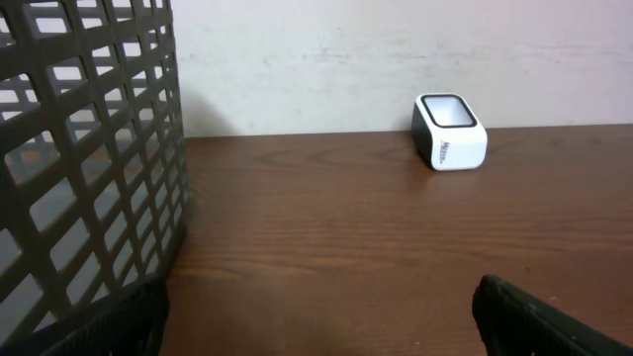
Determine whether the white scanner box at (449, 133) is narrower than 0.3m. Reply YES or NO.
YES
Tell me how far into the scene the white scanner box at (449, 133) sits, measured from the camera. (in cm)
47.8
